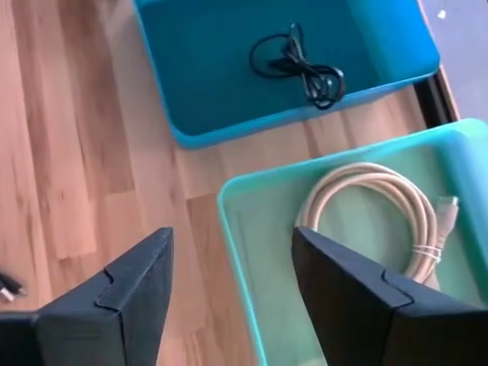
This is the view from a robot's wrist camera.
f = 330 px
Prompt: How far must the end effector move forward until its tips are level with the green bin at (475, 174), in centimeters? Digits only.
Response: 19.6

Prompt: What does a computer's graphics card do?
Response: It processes and produces the images shown on the screen.

Prompt: Left or right: which way must the jaws travel to line up with the green bin at (475, 174)?
Response: right

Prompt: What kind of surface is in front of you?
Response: A wood-look surface with planks

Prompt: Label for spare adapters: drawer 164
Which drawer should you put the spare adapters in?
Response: The spare adapters should go in drawer 164.

Prompt: how far left right up down to get on the blue bin at (281, 61)
Report lengths in centimeters. Digits only. Count left and down as positive.
Response: [-6.4, -5.4]

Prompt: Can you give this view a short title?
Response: Sorting Into Two Colourful Bins

Prompt: How deep is the blue bin at (281, 61) relative to the fingertips, in the gripper's pointing direction, in centimeters? Digits only.
Response: 25.9

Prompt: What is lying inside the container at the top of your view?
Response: A bundled black cable

